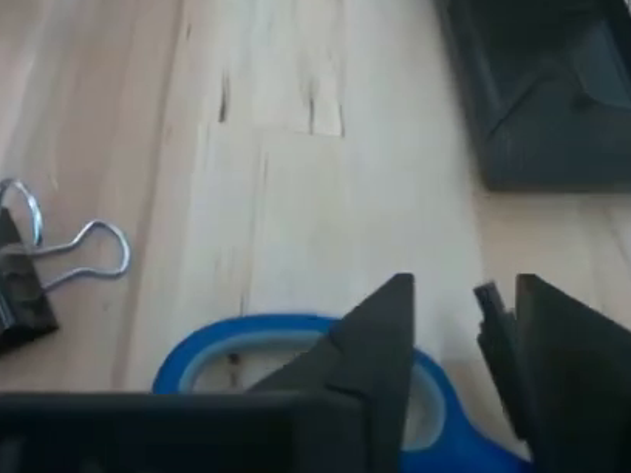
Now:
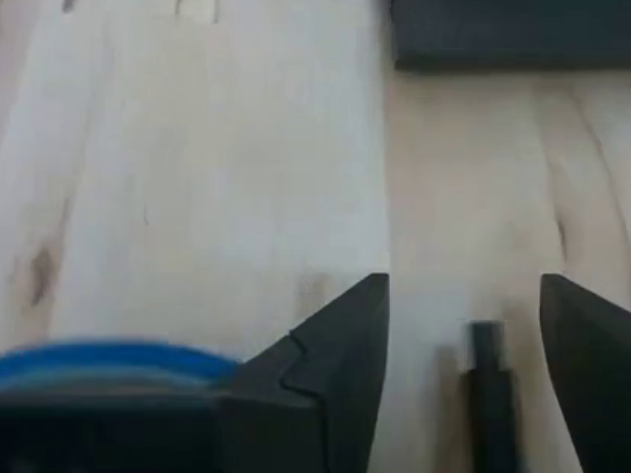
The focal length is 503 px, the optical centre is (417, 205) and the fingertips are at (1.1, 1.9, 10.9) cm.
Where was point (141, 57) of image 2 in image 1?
[288, 167]
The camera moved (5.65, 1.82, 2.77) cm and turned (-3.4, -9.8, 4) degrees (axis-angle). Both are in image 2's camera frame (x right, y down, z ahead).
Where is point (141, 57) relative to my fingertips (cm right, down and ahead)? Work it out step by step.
In image 1: (288, 167)
Lens distortion: small
Without the rotation = (288, 167) rotated by (3.4, 9.8, -4) degrees = (373, 144)
Disparity in x = 373 - 141 = 232 px
Pixels from centre = 373 - 417 = -44 px
Depth = (focal length · move right - pixels from centre · move ahead) / disparity = (503 · 5.65 - (-44) · 2.77) / 232 = (2841.95 - (-121.88)) / 232 = 2963.83 / 232 = 12.8 cm
Right of the camera = (x - centre x) · depth / focal length = (141 - 417) · 12.8 / 503 = -7.0 cm
Down from the camera = (y - centre y) · depth / focal length = (57 - 205) · 12.8 / 503 = -3.8 cm
Offset = (right, down, depth) - fingertips = (-7.0, -3.8, 12.8) - (1.1, 1.9, 10.9) = (-8.1, -5.7, 1.9) cm
Would the fingertips close on that exact spot? no
